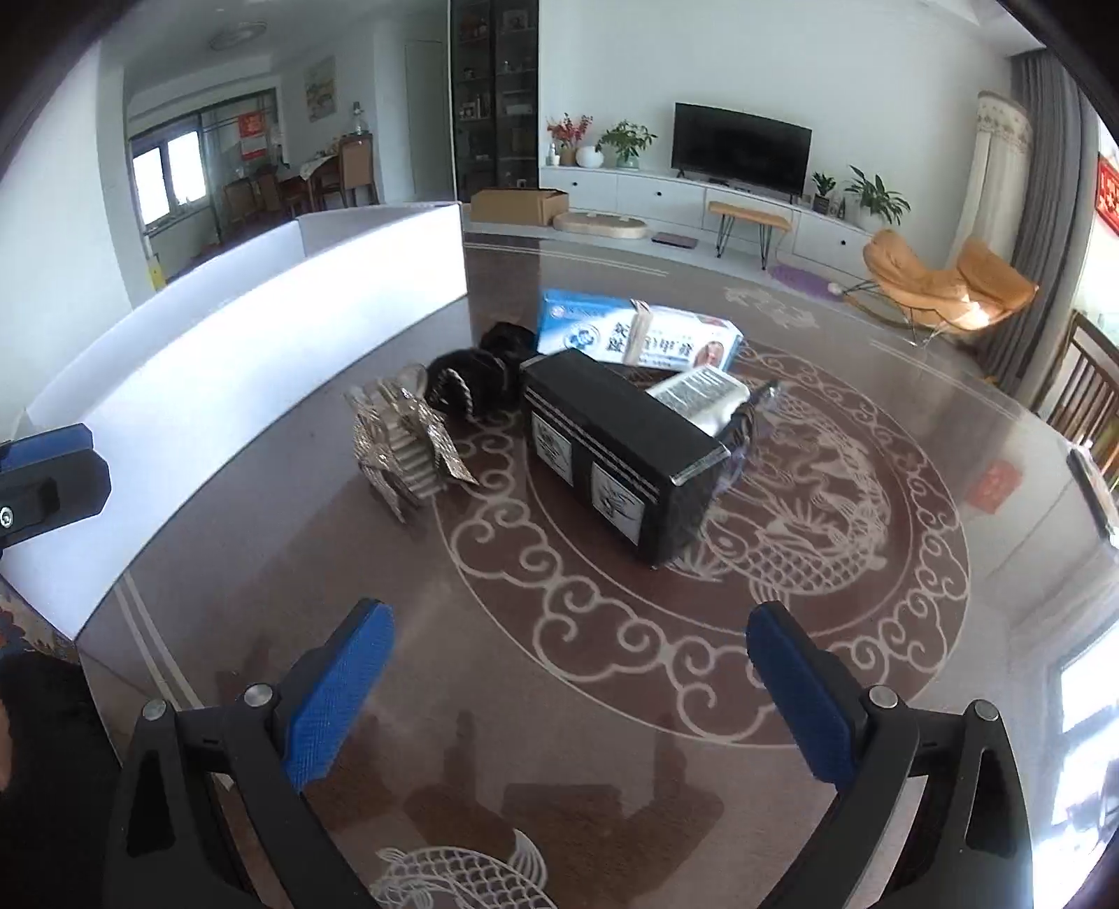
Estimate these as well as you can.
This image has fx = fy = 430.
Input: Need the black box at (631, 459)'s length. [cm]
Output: 10.3
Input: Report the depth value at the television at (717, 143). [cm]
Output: 197.7
